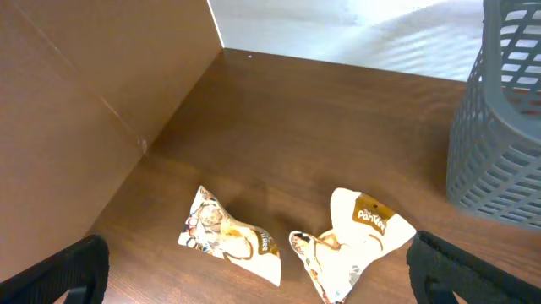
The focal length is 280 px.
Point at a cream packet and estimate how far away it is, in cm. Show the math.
Location: (228, 239)
Edges: (189, 214), (278, 252)
Size in pixels = sqrt((278 - 189)^2 + (252 - 214)^2) = 97 px
True size ≈ 18.3 cm
Distance from the camera = focal length * true size / size in pixels = 280 * 18.3 / 97 = 52.8 cm
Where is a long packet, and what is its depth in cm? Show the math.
Location: (370, 230)
Edges: (309, 274), (382, 204)
Size in pixels = sqrt((382 - 309)^2 + (274 - 204)^2) = 101 px
True size ≈ 17.5 cm
Distance from the camera = focal length * true size / size in pixels = 280 * 17.5 / 101 = 48.5 cm
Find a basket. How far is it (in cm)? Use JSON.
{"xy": [494, 144], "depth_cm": 31.7}
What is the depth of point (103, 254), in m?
0.094
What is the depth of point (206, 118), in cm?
72.5
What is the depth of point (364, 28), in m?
0.648
